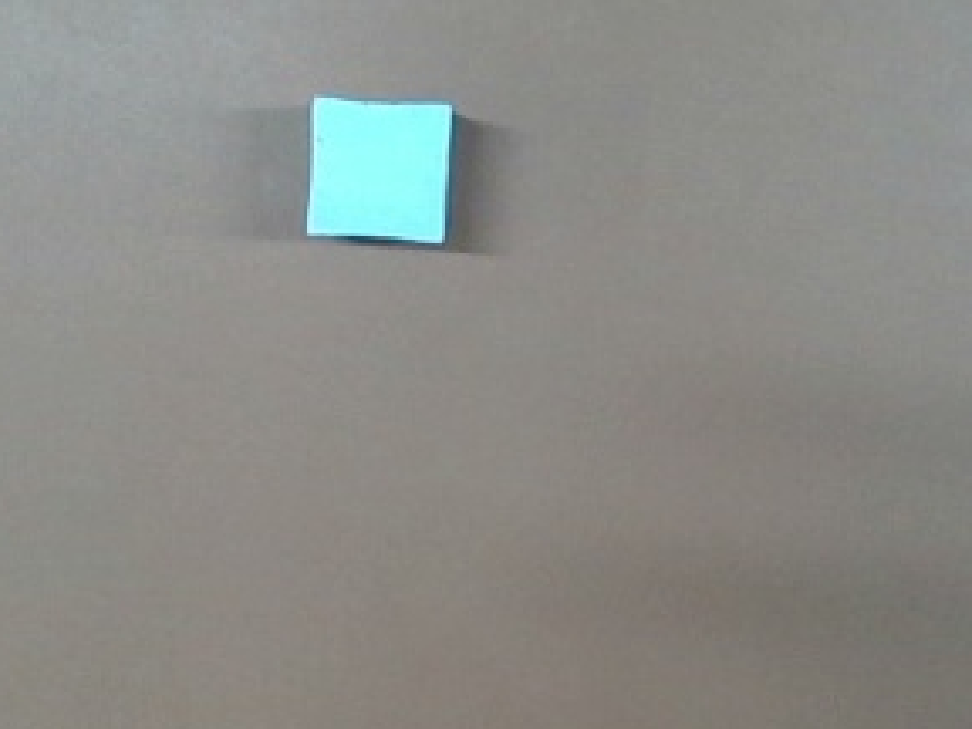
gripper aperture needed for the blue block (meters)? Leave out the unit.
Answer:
0.059
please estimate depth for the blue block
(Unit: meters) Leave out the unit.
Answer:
0.564
